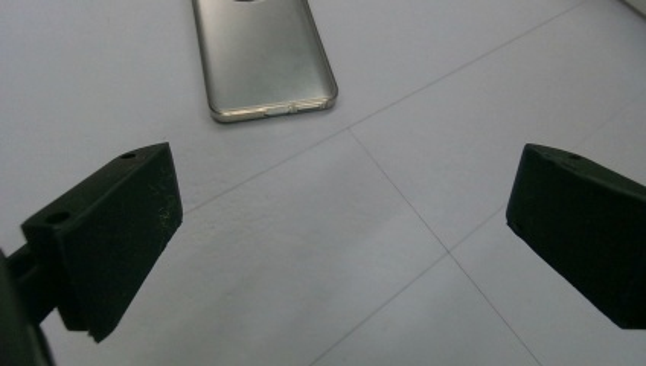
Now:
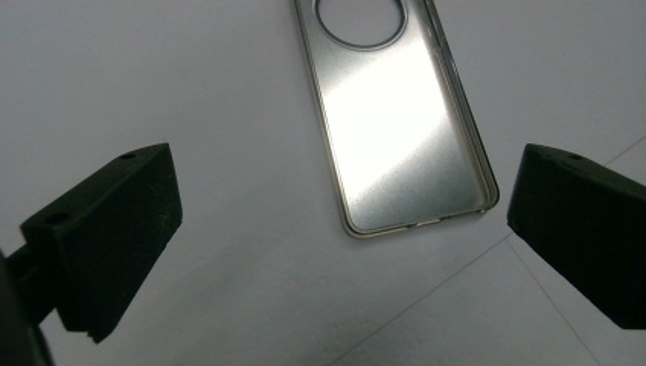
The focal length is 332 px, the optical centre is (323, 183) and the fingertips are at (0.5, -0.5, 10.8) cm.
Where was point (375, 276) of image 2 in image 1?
[234, 150]
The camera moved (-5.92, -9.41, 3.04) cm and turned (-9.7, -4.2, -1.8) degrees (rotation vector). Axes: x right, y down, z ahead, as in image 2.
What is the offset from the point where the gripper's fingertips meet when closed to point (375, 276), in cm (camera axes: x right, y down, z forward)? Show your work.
Same point in image 1: (234, 150)
Lens distortion: small
Corrected for the turn = (234, 150) rotated by (9.7, 4.2, 1.8) degrees = (259, 90)
Disparity in y = 90 − 276 = -186 px
Pixels from centre = 90 − 183 = -93 px
Depth = (focal length × move down − pixels from centre × move ahead) / disparity = (332 × (-9.41) − (-93) × 3.04) / (-186) = (-3124.12 − (-282.72)) / (-186) = -2841.4 / (-186) = 15.3 cm
Right of the camera = (x − centre x) × depth / focal length = (375 − 323) × 15.3 / 332 = 2.4 cm
Down from the camera = (y − centre y) × depth / focal length = (276 − 183) × 15.3 / 332 = 4.3 cm
Offset = (right, down, depth) − fingertips = (2.4, 4.3, 15.3) − (0.5, -0.5, 10.8) = (1.9, 4.8, 4.5) cm
Would the fingertips close on that exact spot? no
